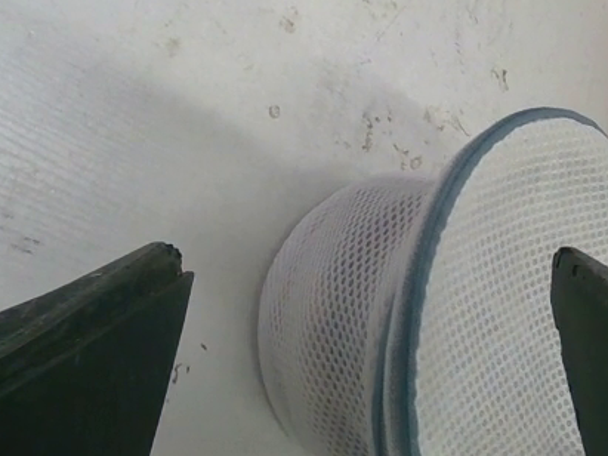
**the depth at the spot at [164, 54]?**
Seen from the camera, the spot at [164, 54] lies at a depth of 0.290 m.

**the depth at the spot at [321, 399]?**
Seen from the camera, the spot at [321, 399] lies at a depth of 0.246 m.

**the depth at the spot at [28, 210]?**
Seen from the camera, the spot at [28, 210] lies at a depth of 0.260 m.

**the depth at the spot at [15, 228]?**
Seen from the camera, the spot at [15, 228] lies at a depth of 0.257 m.

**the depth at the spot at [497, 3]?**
Seen from the camera, the spot at [497, 3] lies at a depth of 0.422 m.

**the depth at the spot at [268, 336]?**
Seen from the camera, the spot at [268, 336] lies at a depth of 0.297 m.

